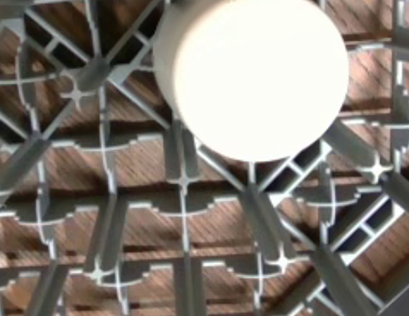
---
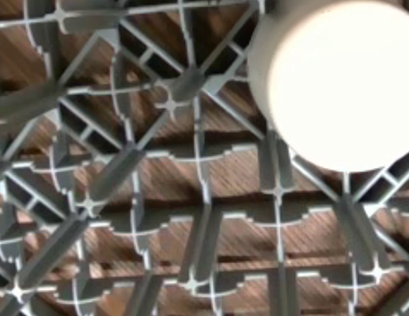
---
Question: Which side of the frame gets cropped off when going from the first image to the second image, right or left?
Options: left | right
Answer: right

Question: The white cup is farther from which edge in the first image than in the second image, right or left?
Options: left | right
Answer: right

